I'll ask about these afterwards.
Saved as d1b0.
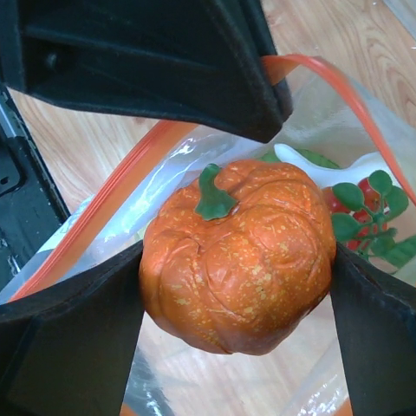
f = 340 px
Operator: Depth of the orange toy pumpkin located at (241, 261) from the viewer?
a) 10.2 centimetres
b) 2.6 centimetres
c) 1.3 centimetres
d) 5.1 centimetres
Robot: a
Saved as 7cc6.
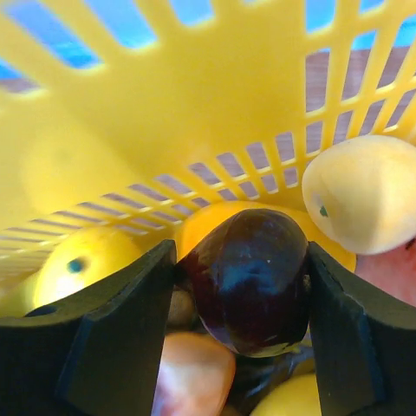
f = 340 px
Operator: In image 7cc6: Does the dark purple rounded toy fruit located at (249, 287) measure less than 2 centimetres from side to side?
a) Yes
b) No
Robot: b
